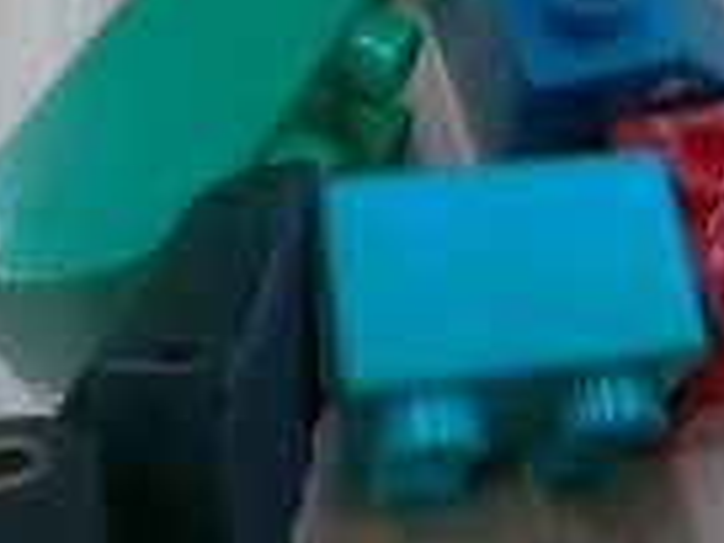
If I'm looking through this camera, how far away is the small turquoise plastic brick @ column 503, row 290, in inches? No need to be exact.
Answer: 4 in
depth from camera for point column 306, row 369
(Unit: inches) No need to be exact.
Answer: 4 in
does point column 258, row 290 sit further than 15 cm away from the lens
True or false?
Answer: False
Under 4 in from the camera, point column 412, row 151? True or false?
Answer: False
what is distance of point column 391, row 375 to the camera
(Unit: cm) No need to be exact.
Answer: 10 cm
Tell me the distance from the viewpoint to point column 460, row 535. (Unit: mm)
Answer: 122 mm
